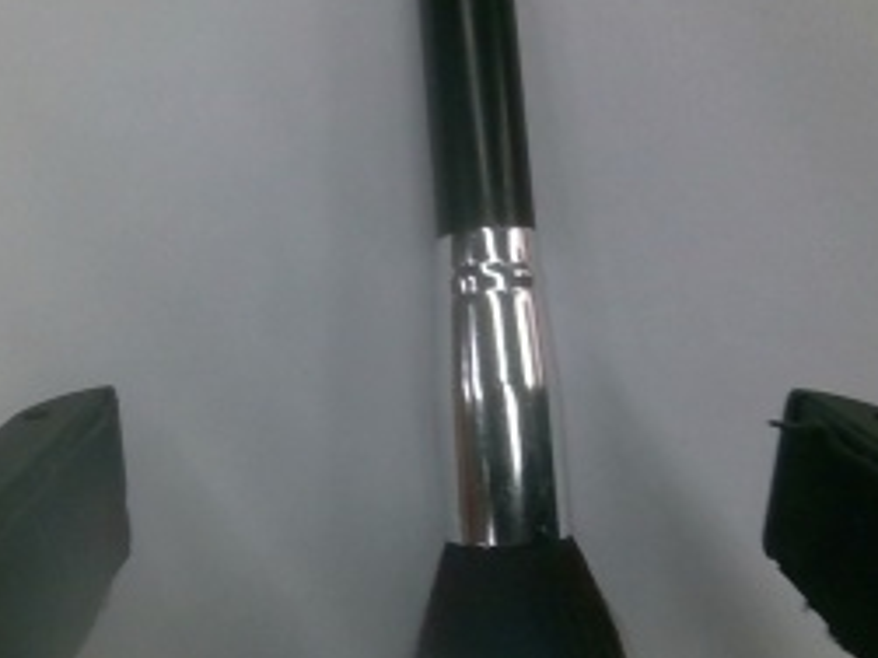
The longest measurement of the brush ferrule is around forty-nine millimetres.
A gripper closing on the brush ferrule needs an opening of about sixteen millimetres.
